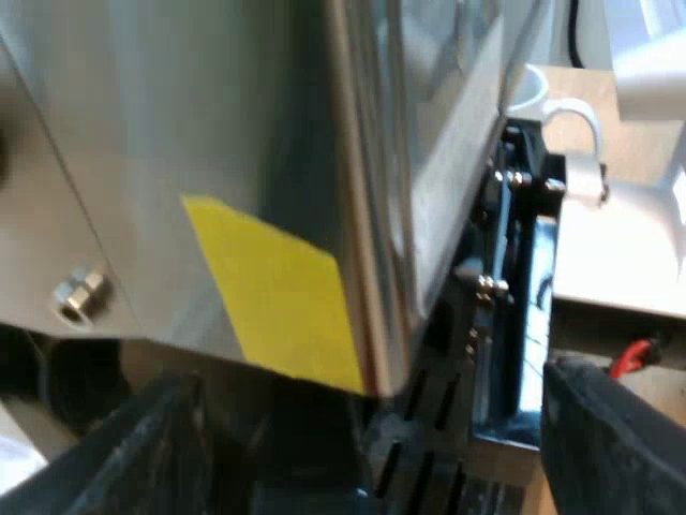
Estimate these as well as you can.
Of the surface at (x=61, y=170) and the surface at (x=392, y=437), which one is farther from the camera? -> the surface at (x=392, y=437)
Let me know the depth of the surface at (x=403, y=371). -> 11.7 cm
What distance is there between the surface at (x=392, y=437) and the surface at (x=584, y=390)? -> 20.8 cm
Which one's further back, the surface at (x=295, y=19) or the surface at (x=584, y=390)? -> the surface at (x=584, y=390)
